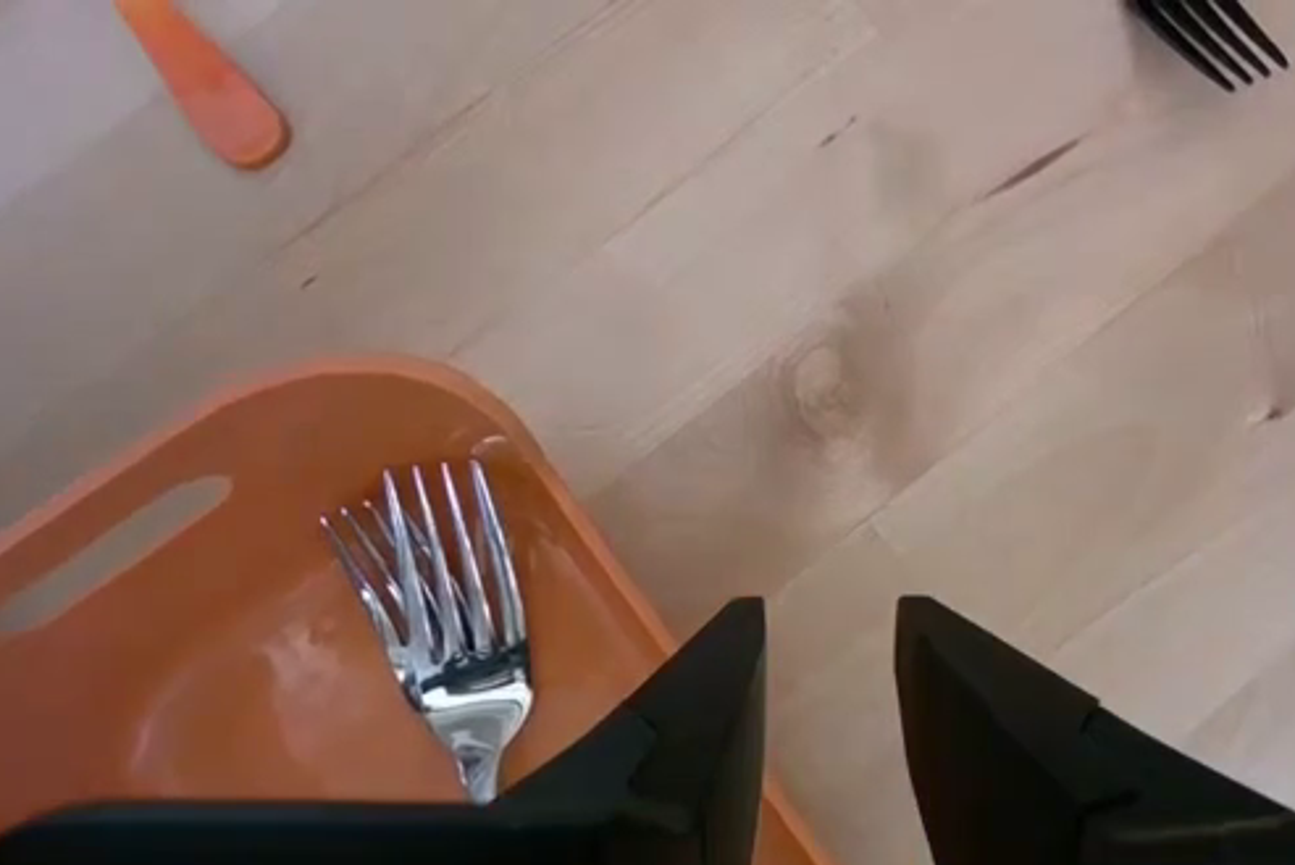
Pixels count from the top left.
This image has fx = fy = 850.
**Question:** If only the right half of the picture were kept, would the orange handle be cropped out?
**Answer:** Yes.

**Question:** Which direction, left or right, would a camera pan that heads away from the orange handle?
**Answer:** Right.

